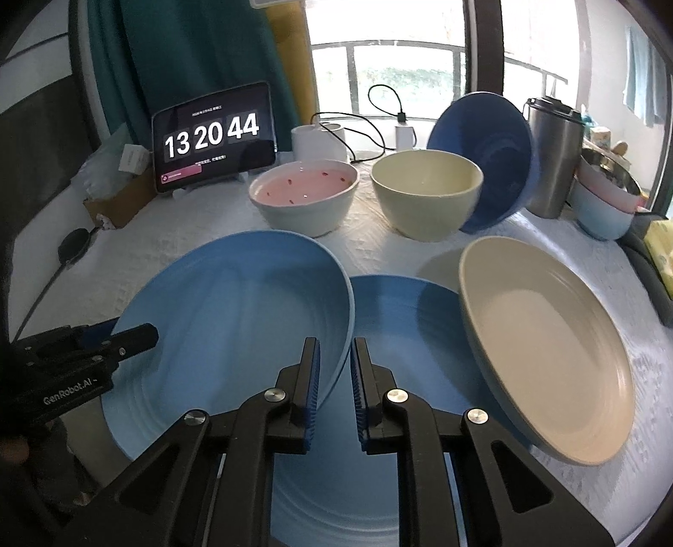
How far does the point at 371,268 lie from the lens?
24.2cm

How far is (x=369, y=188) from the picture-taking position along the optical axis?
359 mm

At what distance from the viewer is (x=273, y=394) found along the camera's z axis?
0.079m

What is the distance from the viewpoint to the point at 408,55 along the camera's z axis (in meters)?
1.300

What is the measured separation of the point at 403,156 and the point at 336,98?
69.51 inches

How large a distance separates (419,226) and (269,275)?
14.4 centimetres

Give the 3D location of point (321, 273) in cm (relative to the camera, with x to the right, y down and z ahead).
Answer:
(-1.0, 0.0, 17.6)

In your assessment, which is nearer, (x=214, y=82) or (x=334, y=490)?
(x=334, y=490)

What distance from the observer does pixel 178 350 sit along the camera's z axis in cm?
16.7

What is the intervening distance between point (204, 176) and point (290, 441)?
1.531 ft

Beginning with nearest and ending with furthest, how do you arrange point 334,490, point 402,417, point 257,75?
point 402,417 → point 334,490 → point 257,75

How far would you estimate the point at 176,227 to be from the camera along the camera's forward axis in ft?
1.081

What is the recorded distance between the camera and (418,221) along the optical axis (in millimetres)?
233

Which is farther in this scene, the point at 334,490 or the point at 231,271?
the point at 231,271

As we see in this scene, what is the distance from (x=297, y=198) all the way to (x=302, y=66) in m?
0.266

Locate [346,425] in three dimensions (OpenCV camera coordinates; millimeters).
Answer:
(6, 93, 141)

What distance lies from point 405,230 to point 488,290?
0.354 ft

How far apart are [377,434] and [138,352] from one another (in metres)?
0.166

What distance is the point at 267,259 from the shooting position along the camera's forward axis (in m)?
0.204

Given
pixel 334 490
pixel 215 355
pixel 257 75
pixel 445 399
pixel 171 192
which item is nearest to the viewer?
pixel 334 490

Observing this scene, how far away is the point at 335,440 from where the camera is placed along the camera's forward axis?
13.4cm

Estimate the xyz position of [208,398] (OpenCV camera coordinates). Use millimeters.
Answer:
(-84, 81, 143)

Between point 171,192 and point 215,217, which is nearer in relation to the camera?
point 215,217
